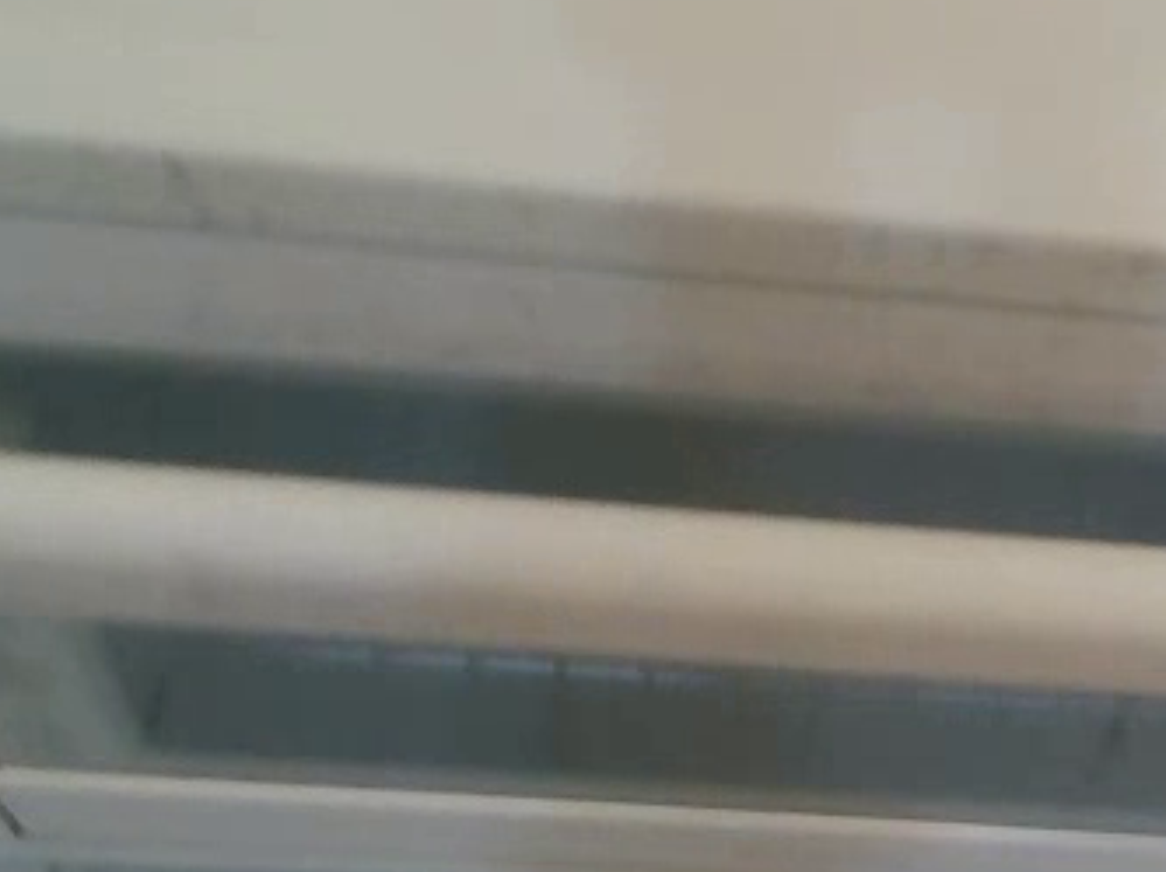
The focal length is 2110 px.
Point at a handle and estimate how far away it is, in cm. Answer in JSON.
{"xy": [835, 600], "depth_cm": 29.5}
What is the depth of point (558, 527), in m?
0.292
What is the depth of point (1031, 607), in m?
0.299
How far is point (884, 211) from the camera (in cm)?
30.5
